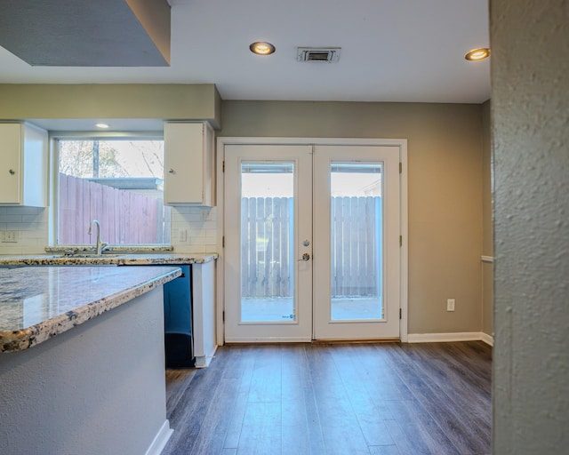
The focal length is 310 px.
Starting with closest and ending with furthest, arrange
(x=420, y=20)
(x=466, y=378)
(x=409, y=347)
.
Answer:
(x=420, y=20) < (x=466, y=378) < (x=409, y=347)

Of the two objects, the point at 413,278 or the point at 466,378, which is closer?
the point at 466,378

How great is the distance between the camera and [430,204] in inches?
122

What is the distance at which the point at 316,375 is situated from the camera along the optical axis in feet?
7.75

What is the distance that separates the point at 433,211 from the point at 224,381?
247 cm

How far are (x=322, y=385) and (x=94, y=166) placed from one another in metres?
2.93

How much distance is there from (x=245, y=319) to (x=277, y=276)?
522 millimetres

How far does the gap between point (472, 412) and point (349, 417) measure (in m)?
0.77

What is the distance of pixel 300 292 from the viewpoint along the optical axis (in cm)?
303

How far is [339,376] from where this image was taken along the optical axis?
2354mm

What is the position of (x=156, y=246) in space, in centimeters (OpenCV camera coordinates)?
(-123, 18, 298)

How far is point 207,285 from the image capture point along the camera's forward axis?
8.91ft

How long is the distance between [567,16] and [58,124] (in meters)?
3.51

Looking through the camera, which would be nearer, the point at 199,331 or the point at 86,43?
the point at 86,43

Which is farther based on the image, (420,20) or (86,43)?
(420,20)

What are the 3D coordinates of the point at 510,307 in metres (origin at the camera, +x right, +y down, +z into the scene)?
(0.31, 0.11, 0.42)

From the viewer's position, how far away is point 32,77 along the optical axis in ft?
8.39

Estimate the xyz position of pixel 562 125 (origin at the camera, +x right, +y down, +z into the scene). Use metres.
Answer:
(0.31, -0.11, 0.35)

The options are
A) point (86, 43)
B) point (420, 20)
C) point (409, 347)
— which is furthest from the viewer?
point (409, 347)

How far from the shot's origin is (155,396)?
1547 millimetres

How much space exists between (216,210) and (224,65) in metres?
1.26

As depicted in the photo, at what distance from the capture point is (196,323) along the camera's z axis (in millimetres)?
2502

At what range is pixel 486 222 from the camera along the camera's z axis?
9.90ft
